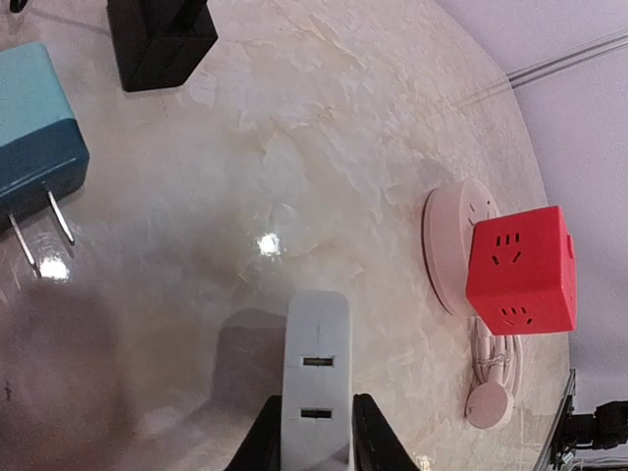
If a loop walks image rows from top to bottom, which of the red socket cube at column 522, row 264 or the white plug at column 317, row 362 does it hit first?
A: the red socket cube B: the white plug
A: the red socket cube
Working up from the photo's lower edge, would the red socket cube at column 522, row 264 be met sooner than the white plug?
A: yes B: no
B: no
Would a right-to-left scan of this photo reach the red socket cube at column 522, row 264 before the white plug?
A: yes B: no
A: yes
Using pixel coordinates with the origin at the top-left corner, does the red socket cube at column 522, row 264 have a larger x value than the white plug?
A: no B: yes
B: yes
Making a collage where they overlap and the real depth order is kept, which of the white plug or the red socket cube at column 522, row 264 goes behind?
A: the white plug B: the red socket cube
B: the red socket cube
